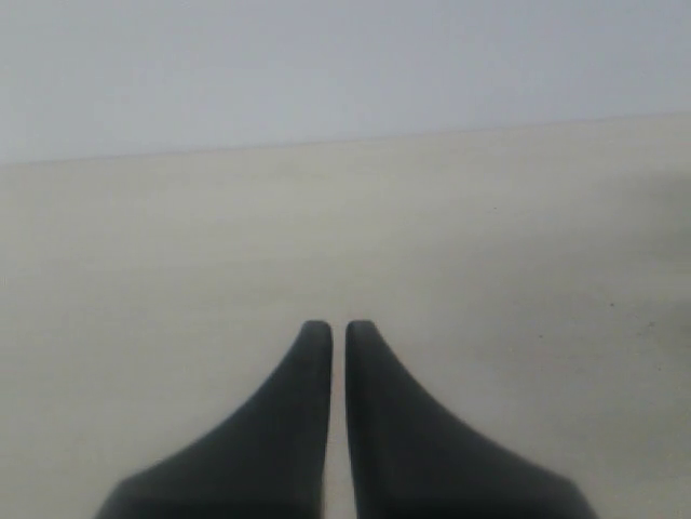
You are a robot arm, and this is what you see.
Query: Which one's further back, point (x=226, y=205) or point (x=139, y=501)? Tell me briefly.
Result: It would be point (x=226, y=205).
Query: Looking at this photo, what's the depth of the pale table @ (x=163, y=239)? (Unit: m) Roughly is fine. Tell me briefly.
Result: About 0.51 m.
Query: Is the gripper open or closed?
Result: The gripper appears almost closed, with only a narrow gap between its two fingers.
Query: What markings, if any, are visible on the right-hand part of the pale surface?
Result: A few small dark specks are visible on the right-hand part of the pale surface.
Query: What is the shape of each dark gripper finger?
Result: Each finger is roughly triangular, broad at the bottom of the view and tapering to a narrow, blunt tip.
